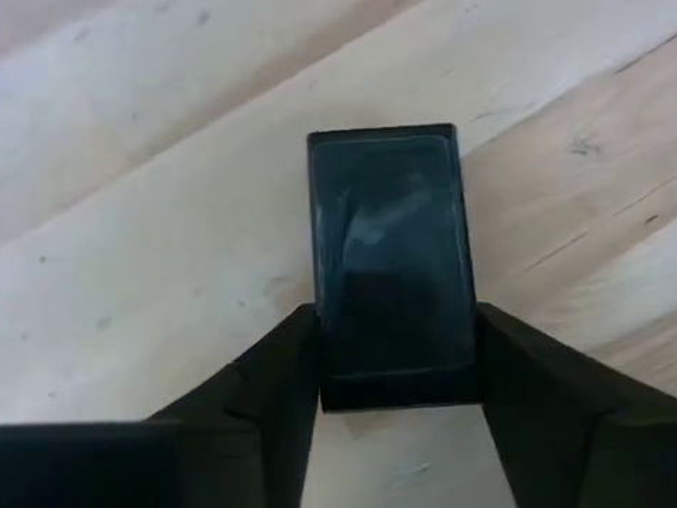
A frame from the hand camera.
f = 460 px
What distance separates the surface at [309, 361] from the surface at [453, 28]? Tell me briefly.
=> The distance is about 93 mm.
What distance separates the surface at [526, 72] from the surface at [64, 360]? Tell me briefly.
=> The distance is about 134 mm.
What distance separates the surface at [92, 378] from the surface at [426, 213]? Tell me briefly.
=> The distance is about 85 mm.
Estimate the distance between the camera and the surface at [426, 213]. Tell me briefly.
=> 99 mm, roughly.
